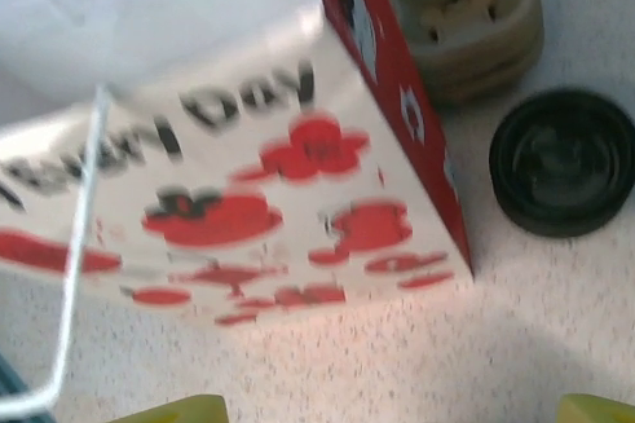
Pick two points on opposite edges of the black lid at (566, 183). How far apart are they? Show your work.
Physical size: about 9.3 cm
Edge pixels: (566, 89), (566, 236)
Size in the image = 236 - 89 = 147 px
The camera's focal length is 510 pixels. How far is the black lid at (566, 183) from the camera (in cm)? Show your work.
Distance = focal length * physical size / size in the image = 510 * 9.3 / 147 = 32.3 cm
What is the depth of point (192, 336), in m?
0.422
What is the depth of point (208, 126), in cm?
16.0
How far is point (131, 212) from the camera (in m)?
0.198
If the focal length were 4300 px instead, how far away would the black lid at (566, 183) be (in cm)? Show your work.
Distance = focal length * physical size / size in the image = 4300 * 9.3 / 147 = 272.0 cm
